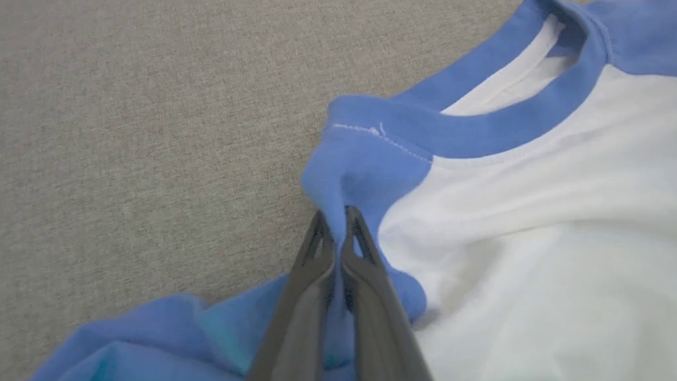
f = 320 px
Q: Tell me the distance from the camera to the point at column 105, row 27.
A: 7.2 inches
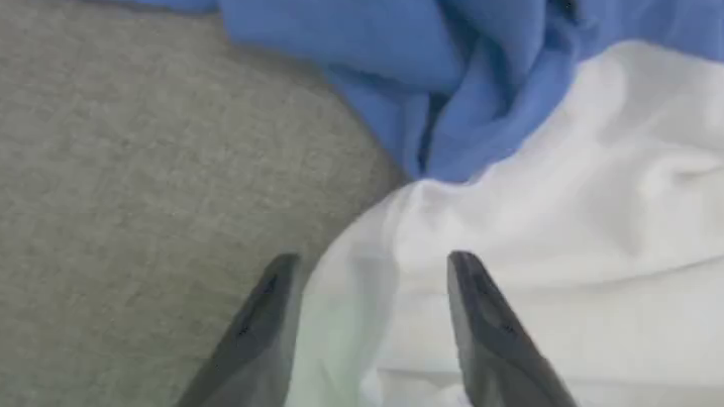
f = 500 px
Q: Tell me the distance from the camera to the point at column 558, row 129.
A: 5.7 inches
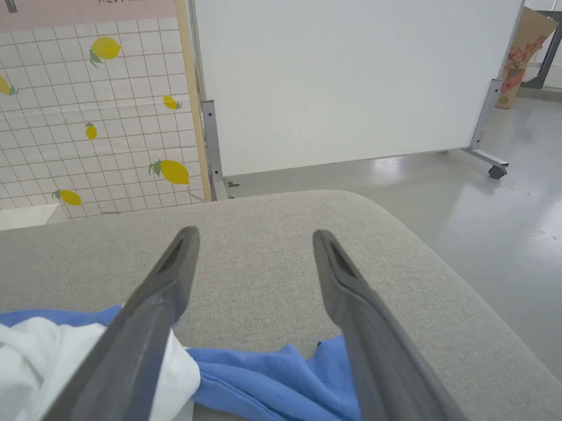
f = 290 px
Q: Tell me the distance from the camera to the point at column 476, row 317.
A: 11.6 inches
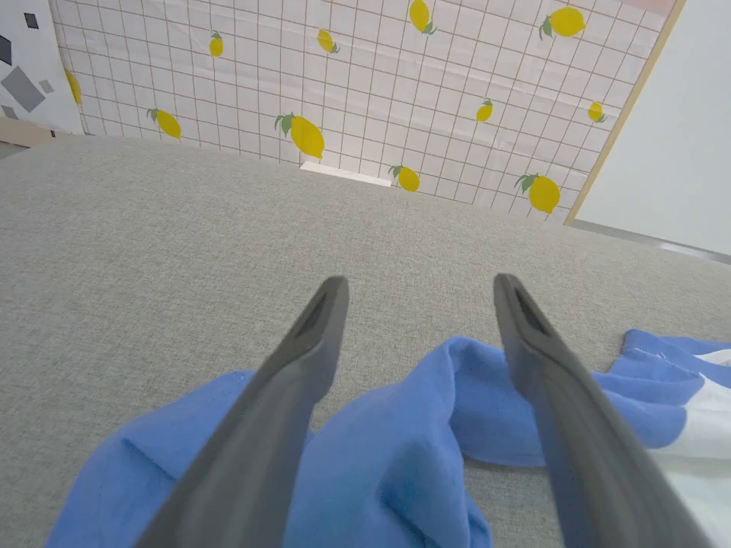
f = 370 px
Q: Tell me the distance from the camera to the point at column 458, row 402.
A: 6.0 inches
